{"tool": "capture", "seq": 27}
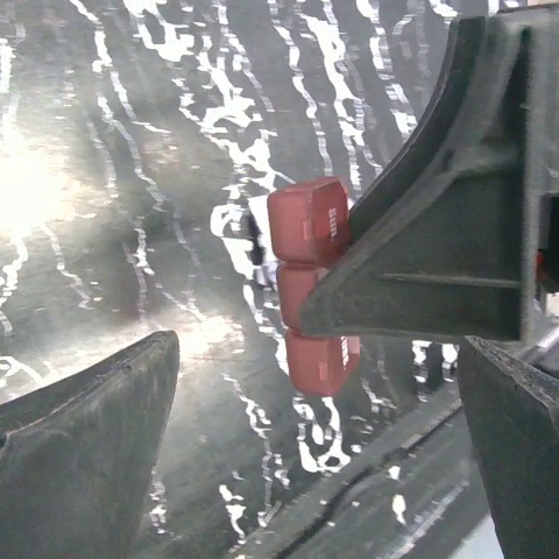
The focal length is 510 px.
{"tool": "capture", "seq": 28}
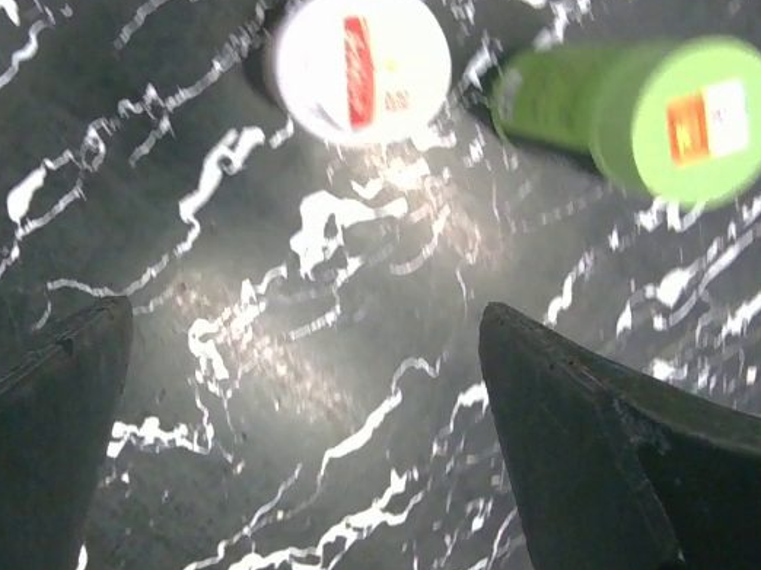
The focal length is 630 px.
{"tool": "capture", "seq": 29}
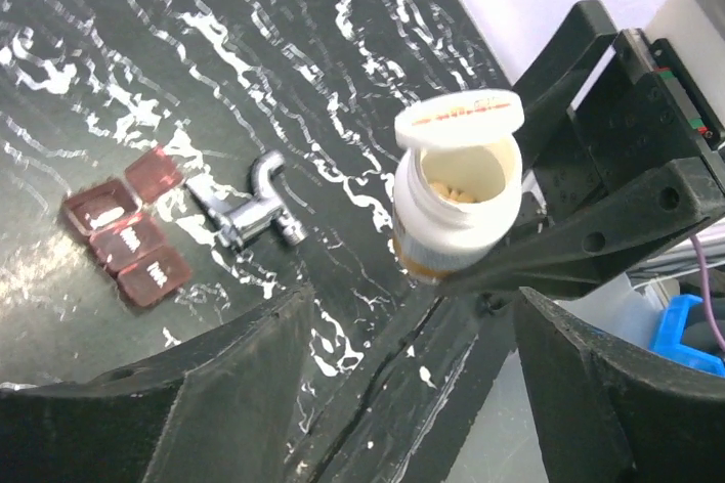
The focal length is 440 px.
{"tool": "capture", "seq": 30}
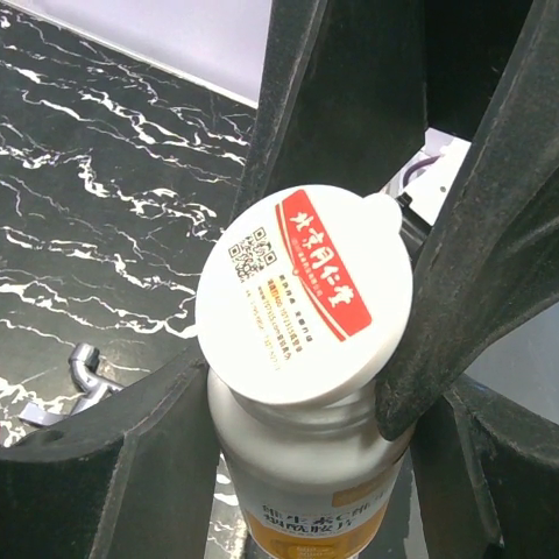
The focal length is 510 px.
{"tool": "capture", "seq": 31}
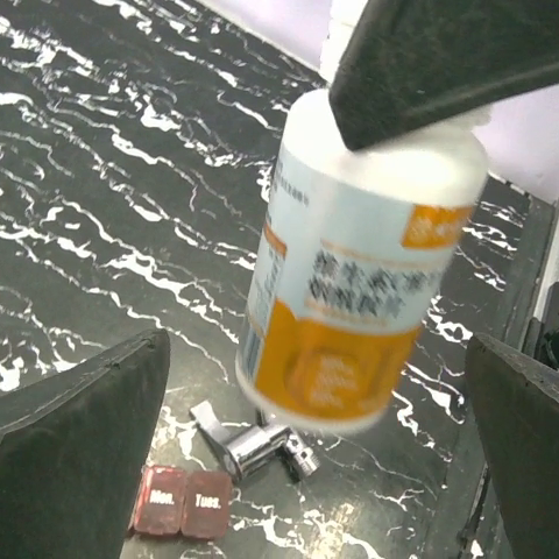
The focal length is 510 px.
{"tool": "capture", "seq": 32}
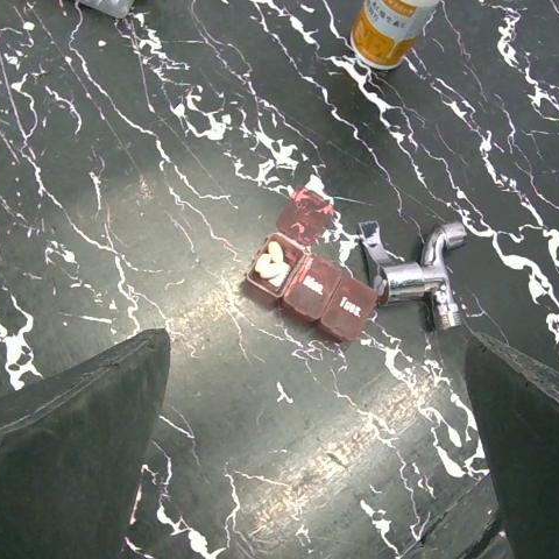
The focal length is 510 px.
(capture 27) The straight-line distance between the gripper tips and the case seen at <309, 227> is 0.050 metres.
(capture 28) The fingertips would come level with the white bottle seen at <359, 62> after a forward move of 0.062 metres.
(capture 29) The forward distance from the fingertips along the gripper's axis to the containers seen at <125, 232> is 0.110 metres.
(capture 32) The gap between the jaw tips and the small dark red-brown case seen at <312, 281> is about 0.186 metres.
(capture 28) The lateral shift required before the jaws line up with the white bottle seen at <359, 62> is 0.015 metres right.
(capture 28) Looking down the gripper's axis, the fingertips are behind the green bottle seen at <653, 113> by 0.065 metres.
